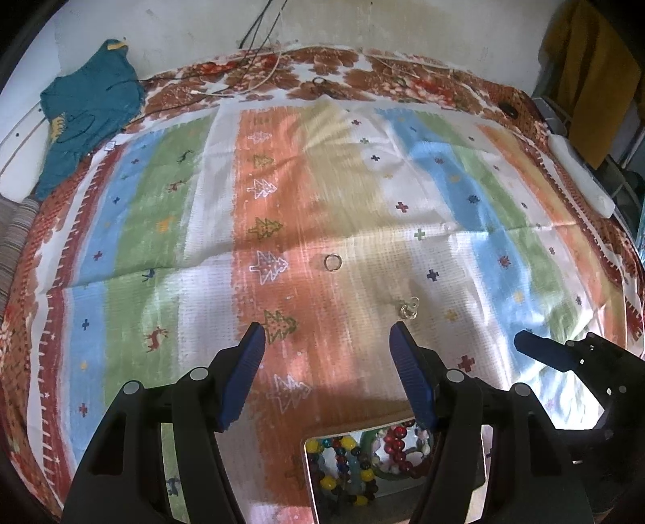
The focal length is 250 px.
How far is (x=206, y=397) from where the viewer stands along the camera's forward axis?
68 millimetres

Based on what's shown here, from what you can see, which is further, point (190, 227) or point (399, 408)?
point (190, 227)

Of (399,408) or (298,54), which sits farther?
(298,54)

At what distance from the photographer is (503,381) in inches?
8.19

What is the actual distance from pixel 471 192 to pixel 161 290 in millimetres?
484

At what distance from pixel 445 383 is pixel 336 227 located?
24.9 centimetres

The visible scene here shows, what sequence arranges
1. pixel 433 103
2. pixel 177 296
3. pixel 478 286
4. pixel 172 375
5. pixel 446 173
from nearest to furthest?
pixel 172 375, pixel 177 296, pixel 478 286, pixel 446 173, pixel 433 103

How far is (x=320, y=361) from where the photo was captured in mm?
229

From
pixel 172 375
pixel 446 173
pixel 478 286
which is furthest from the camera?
pixel 446 173

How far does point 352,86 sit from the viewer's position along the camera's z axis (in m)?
0.554

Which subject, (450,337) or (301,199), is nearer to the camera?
(450,337)

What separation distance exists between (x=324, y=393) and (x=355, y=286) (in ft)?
0.392

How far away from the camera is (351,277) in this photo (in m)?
0.277

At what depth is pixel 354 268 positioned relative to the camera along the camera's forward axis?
282 mm

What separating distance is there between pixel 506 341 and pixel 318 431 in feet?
0.827

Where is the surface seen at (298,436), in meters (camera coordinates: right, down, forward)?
(-0.026, 0.156, 0.187)

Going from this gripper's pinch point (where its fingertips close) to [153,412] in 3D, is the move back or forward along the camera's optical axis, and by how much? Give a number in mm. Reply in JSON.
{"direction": "back", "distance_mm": 73}

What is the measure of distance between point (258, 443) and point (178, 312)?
0.515 ft

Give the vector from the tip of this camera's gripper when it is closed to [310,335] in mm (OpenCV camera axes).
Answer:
(-16, 35, 111)

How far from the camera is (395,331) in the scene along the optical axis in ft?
0.365

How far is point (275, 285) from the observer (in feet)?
0.864

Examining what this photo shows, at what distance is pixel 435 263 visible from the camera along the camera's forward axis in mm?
292

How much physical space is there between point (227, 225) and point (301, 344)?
0.175 meters

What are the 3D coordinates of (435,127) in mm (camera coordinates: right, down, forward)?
(261, -332, 489)

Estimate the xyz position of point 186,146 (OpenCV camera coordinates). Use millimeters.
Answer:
(-265, -225, 374)

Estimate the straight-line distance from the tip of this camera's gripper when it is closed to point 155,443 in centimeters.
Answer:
10.1

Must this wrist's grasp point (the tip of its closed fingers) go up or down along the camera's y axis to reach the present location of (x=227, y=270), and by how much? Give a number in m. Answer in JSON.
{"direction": "up", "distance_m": 0.030}
